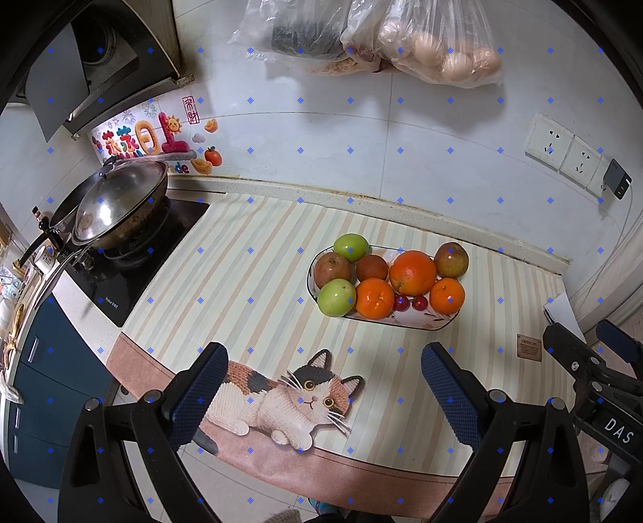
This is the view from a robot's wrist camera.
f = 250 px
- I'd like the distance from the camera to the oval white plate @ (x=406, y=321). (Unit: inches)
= 15.2
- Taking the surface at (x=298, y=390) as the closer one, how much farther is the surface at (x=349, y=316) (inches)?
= 2.2
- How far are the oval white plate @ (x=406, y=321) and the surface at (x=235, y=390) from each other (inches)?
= 11.8
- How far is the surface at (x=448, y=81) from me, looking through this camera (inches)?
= 8.8
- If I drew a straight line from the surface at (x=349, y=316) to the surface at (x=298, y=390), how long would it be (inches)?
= 5.8
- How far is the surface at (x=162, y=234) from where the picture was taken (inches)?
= 21.0
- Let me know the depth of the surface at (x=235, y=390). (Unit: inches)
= 13.5
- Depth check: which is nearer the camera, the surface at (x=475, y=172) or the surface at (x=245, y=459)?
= surface at (x=245, y=459)
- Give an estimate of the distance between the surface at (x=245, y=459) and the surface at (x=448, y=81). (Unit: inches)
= 23.7
